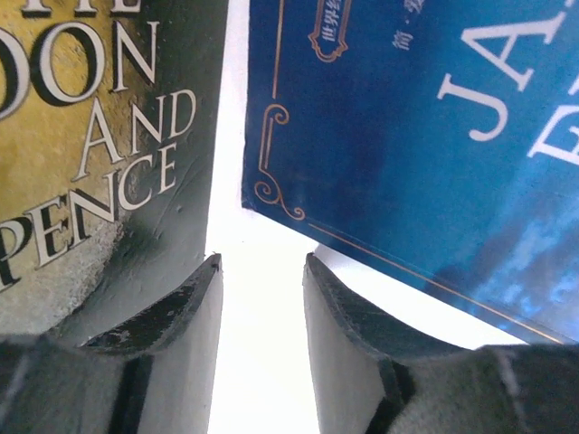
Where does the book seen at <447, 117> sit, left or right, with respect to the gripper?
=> right
